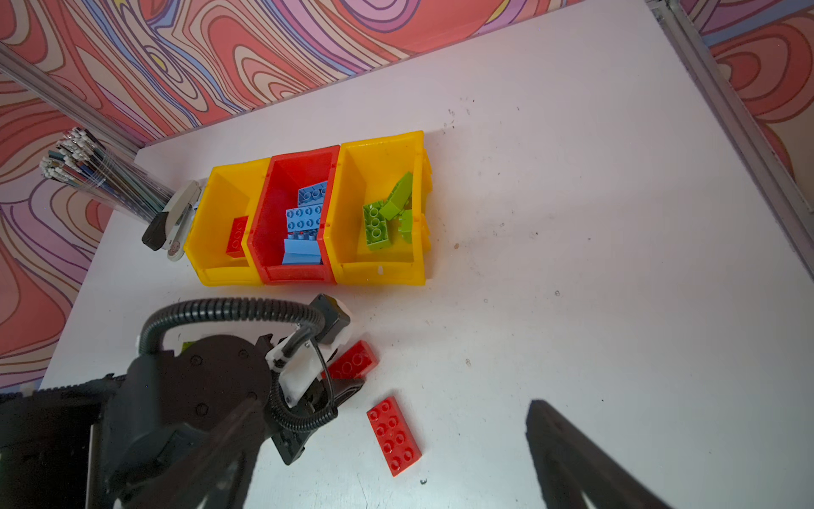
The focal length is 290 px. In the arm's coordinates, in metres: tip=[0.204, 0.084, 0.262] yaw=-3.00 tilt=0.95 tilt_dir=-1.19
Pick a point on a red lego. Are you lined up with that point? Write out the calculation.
Red lego: at (400, 448)
Where the gripper would land if it went straight down: (463, 402)
Offset right in the image ≈ -0.067 m
Offset up in the image ≈ -0.039 m
Image right, in the arm's axes = (cos(yaw), sin(yaw)) = (cos(-3.00), sin(-3.00)) = (-0.990, -0.141)
Image up, in the arm's axes = (-sin(yaw), cos(yaw)) = (0.141, -0.990)
Move = offset right × image right + offset up × image up = -0.067 × (-0.990, -0.141) + (-0.039) × (0.141, -0.990) = (0.061, 0.048) m
Target = tip + move = (0.204, 0.084) + (0.061, 0.048) = (0.265, 0.132) m
Distance to move = √(0.061² + 0.048²) = 0.078 m
Lined up (within 0.02 m)? 0.078 ≥ 0.02, so no
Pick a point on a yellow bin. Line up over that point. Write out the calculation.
Yellow bin: at (374, 161)
Where the gripper would land if it went straight down: (463, 402)
Offset right in the image ≈ -0.086 m
Offset up in the image ≈ 0.294 m
Image right, in the arm's axes = (cos(yaw), sin(yaw)) = (cos(-3.00), sin(-3.00)) = (-0.990, -0.141)
Image up, in the arm's axes = (-sin(yaw), cos(yaw)) = (0.141, -0.990)
Move = offset right × image right + offset up × image up = -0.086 × (-0.990, -0.141) + 0.294 × (0.141, -0.990) = (0.127, -0.279) m
Target = tip + move = (0.204, 0.084) + (0.127, -0.279) = (0.331, -0.195) m
Distance to move = √(0.127² + (-0.279)²) = 0.307 m
Already lined up (within 0.02 m)? 0.307 ≥ 0.02, so no
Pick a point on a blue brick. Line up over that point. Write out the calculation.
Blue brick: at (303, 216)
Where the gripper would land if it went straight down: (463, 402)
Offset right in the image ≈ -0.198 m
Offset up in the image ≈ 0.232 m
Image right, in the arm's axes = (cos(yaw), sin(yaw)) = (cos(-3.00), sin(-3.00)) = (-0.990, -0.141)
Image up, in the arm's axes = (-sin(yaw), cos(yaw)) = (0.141, -0.990)
Move = offset right × image right + offset up × image up = -0.198 × (-0.990, -0.141) + 0.232 × (0.141, -0.990) = (0.229, -0.202) m
Target = tip + move = (0.204, 0.084) + (0.229, -0.202) = (0.433, -0.118) m
Distance to move = √(0.229² + (-0.202)²) = 0.305 m
Already lined up (within 0.02 m)? 0.305 ≥ 0.02, so no
